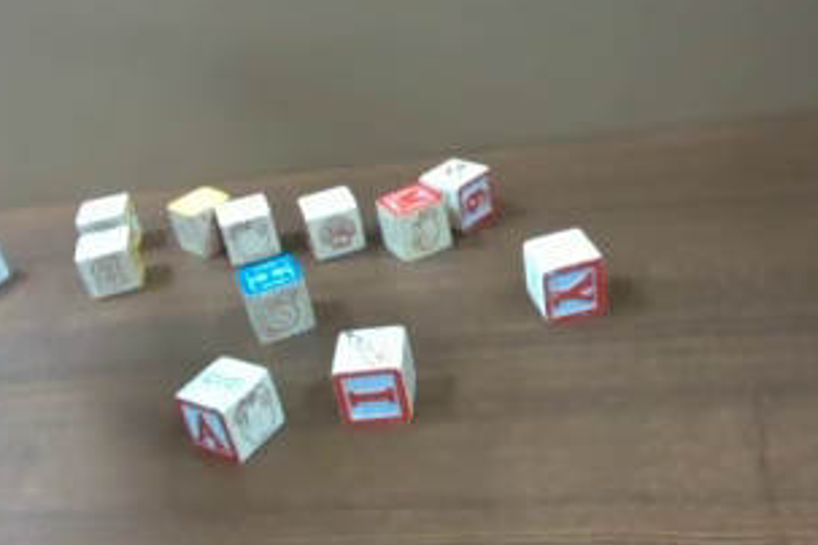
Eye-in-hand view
closest to lens, the cat cube located at [565, 263] or the pale cube located at [409, 209] - the cat cube
estimated width of the pale cube located at [409, 209] - 36 millimeters
the cat cube located at [565, 263] est. width - 36 millimeters
